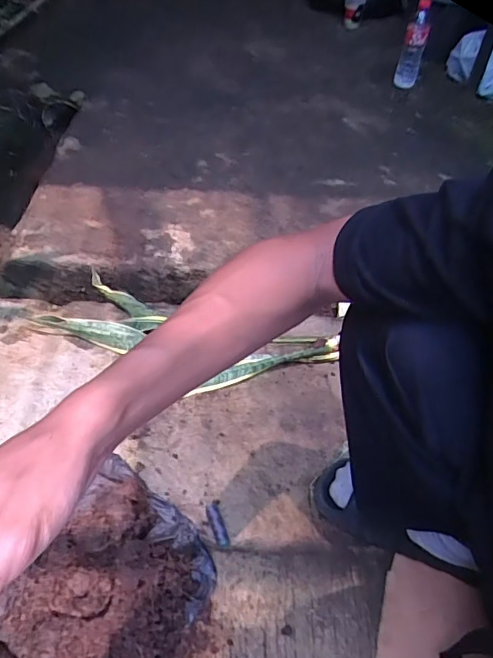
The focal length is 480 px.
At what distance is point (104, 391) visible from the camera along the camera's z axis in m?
0.252

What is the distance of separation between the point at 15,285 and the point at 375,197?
0.868 metres

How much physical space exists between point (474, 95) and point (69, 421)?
4.721ft

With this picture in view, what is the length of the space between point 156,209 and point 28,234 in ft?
0.969

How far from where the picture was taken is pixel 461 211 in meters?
0.289

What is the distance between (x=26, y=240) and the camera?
42.92 inches

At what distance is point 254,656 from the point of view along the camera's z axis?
0.577 metres

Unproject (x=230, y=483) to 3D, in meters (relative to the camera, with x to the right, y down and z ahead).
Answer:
(-0.024, 0.231, 0.715)

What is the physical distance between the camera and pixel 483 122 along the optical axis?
127.7cm

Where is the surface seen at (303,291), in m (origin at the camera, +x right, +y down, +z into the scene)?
(0.043, -0.028, 0.364)

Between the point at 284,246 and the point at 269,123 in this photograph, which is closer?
the point at 284,246

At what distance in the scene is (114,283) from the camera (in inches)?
41.82

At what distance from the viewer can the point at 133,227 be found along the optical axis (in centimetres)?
110.5

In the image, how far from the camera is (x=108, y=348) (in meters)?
0.875

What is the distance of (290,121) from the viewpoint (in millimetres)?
1272

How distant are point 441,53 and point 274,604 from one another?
1430 mm

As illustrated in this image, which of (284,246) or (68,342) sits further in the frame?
(68,342)

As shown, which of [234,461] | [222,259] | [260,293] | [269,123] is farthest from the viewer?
[269,123]

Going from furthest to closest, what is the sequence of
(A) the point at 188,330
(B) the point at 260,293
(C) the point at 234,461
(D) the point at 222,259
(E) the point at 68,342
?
(D) the point at 222,259
(E) the point at 68,342
(C) the point at 234,461
(B) the point at 260,293
(A) the point at 188,330

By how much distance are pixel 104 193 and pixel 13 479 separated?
1.107 meters

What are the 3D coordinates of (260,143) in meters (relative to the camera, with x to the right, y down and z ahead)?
(0.034, -0.467, 1.239)

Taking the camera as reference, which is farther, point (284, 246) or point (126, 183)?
point (126, 183)

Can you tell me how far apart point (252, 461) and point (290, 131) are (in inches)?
35.29
